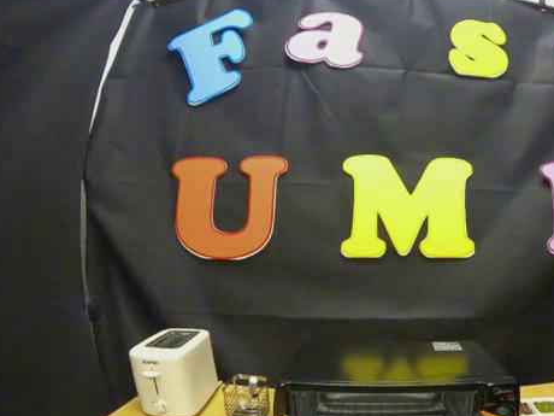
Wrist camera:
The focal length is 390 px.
Question: What's the depth of the point at (487, 113) in this frame?
A) 210.2cm B) 88.4cm C) 136.3cm D) 324.0cm
Answer: B

Question: What's the straight distance from the point at (339, 181) over to the point at (487, 113)?
A) 44.9cm B) 24.7cm
Answer: A

Question: Depth reading at the point at (206, 203)?
A) 97.0cm B) 53.2cm C) 29.2cm
Answer: A

